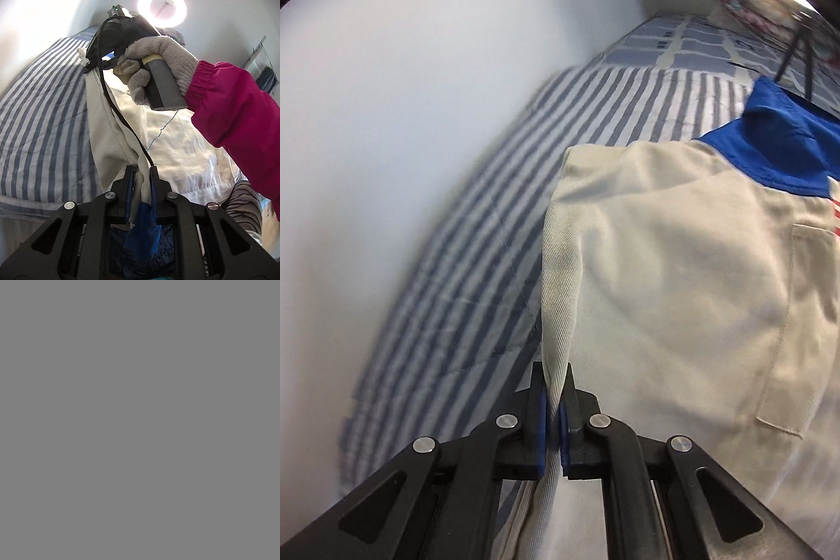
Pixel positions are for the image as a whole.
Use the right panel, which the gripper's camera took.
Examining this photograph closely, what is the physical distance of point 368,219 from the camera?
0.762 ft

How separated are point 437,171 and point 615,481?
0.351m

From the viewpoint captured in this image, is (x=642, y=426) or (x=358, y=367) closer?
(x=642, y=426)

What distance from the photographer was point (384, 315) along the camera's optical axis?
28.1 centimetres

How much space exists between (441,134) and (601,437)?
35.2 cm

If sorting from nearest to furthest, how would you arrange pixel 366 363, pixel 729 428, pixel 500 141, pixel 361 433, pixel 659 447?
pixel 659 447
pixel 729 428
pixel 361 433
pixel 366 363
pixel 500 141

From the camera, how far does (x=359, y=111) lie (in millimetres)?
171

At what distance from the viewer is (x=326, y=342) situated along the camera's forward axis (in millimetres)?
211

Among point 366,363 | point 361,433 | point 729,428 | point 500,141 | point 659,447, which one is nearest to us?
point 659,447

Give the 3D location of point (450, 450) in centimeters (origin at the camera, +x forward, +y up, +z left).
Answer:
(6.0, -4.8, 3.1)

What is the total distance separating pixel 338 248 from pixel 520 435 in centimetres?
27.3

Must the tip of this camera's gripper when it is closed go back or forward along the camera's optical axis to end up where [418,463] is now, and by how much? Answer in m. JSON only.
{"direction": "back", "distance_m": 0.078}

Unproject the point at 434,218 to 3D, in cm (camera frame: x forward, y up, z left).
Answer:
(31.6, 8.3, 16.3)

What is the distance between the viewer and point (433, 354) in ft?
0.709

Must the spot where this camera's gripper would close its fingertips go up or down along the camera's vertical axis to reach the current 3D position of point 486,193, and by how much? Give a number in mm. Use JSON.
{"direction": "up", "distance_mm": 142}

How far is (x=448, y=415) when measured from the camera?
189mm

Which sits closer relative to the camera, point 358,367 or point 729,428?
point 729,428

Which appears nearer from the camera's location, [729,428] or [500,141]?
[729,428]

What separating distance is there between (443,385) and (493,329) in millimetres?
70

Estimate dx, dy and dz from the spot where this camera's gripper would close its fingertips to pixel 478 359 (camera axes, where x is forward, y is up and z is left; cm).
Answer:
(7.4, -1.9, 6.1)

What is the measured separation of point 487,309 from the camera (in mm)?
216

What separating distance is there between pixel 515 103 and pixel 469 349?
1.253ft

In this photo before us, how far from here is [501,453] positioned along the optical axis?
0.203ft

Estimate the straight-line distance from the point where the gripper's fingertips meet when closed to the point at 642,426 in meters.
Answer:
0.084

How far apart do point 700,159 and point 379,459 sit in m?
0.462

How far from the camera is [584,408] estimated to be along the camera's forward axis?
0.269 feet

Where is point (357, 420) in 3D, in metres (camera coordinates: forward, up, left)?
(0.209, -0.159, 0.234)
